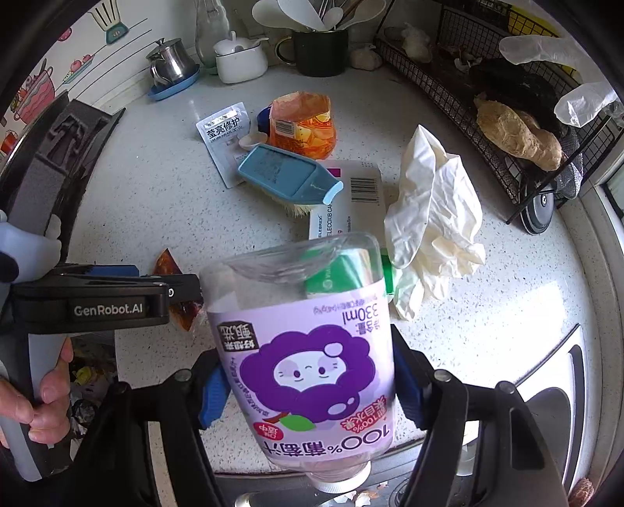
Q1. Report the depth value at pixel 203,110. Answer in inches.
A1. Around 11 in.

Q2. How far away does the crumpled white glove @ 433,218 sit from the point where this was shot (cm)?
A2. Around 12 cm.

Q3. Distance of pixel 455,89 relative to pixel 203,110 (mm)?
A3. Around 369 mm.

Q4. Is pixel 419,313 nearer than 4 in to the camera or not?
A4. No.

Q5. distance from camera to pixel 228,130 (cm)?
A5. Around 25 cm.

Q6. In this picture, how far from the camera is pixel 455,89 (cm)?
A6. Around 20 cm.

